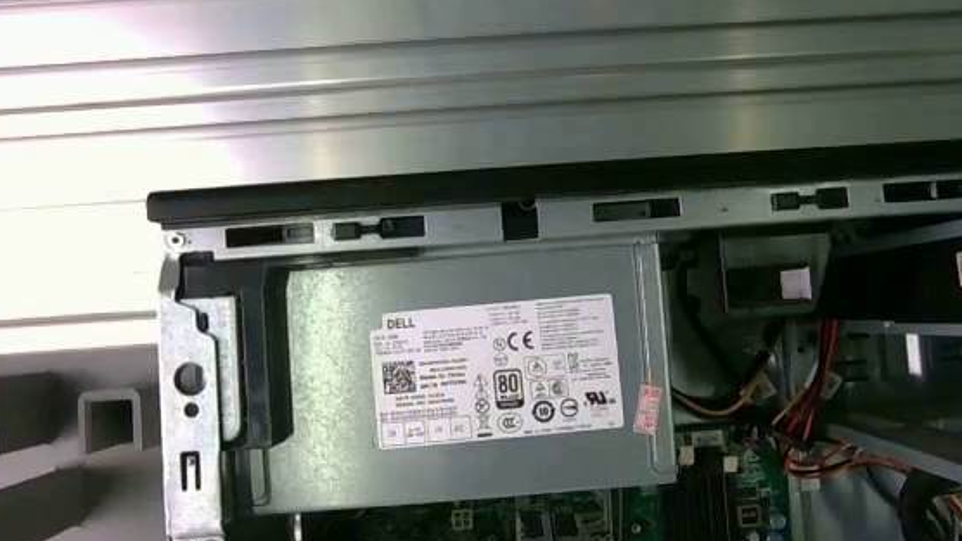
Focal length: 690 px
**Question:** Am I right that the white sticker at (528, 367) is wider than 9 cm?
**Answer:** No.

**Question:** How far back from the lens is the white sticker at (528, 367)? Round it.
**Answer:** Close to 22 cm.

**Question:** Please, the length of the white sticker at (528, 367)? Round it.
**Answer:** Somewhere around 8 cm.

